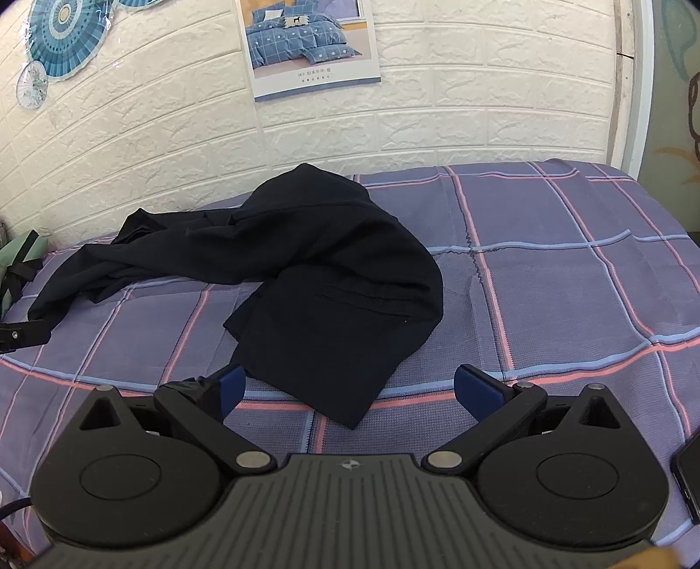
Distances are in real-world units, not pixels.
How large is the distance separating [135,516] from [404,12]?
1.811 feet

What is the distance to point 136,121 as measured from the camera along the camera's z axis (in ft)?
1.454

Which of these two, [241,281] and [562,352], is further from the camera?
[241,281]

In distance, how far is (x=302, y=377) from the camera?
0.244m

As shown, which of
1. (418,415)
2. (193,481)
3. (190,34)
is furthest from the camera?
(190,34)

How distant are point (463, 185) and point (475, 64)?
21.4 cm

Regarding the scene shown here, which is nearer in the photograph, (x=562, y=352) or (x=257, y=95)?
(x=562, y=352)

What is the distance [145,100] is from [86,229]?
0.365m

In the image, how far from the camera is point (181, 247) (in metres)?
0.351

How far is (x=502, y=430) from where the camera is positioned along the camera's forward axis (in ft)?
0.208

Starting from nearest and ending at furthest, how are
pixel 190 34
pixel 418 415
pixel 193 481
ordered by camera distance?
pixel 193 481 → pixel 418 415 → pixel 190 34

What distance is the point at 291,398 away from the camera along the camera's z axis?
23.9cm

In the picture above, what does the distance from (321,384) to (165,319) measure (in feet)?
0.689

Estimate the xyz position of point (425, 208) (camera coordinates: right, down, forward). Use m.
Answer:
(0.097, -0.092, 0.385)

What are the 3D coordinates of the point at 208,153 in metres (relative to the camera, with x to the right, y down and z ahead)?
(-0.242, -0.226, 0.502)

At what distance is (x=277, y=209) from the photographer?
28.9 centimetres

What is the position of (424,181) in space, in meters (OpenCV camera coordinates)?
(0.108, -0.141, 0.432)

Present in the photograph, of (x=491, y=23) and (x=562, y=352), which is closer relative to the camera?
(x=562, y=352)

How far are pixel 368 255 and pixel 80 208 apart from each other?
69.6 cm

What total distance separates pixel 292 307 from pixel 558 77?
0.560 m

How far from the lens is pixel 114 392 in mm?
70

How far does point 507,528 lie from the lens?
0.036 m

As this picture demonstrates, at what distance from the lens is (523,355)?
0.758ft
